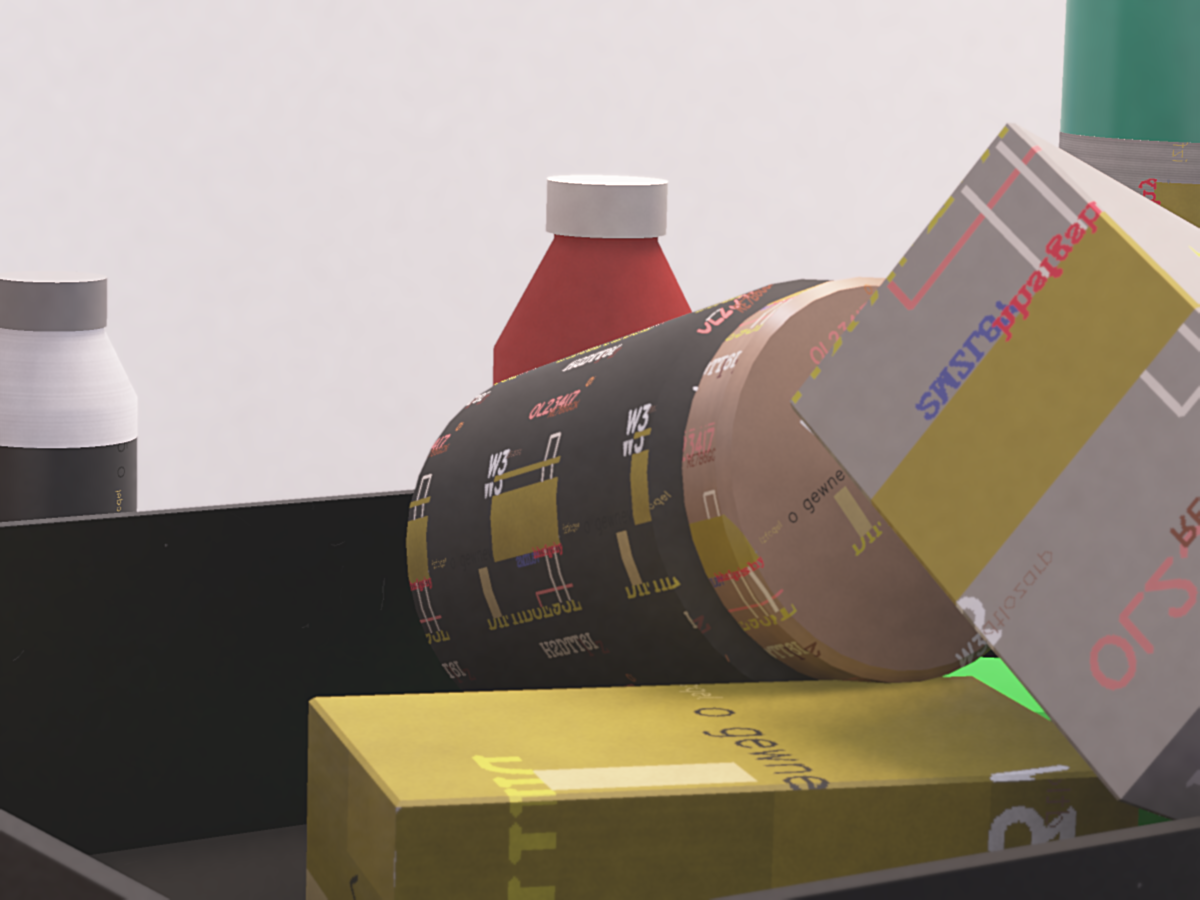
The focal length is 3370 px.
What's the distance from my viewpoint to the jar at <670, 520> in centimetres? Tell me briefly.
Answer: Around 60.4 cm.
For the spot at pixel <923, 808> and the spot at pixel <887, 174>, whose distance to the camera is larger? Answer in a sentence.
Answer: The spot at pixel <887, 174> sits farther back.
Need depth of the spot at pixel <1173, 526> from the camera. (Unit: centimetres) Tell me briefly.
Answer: Around 51.1 cm.
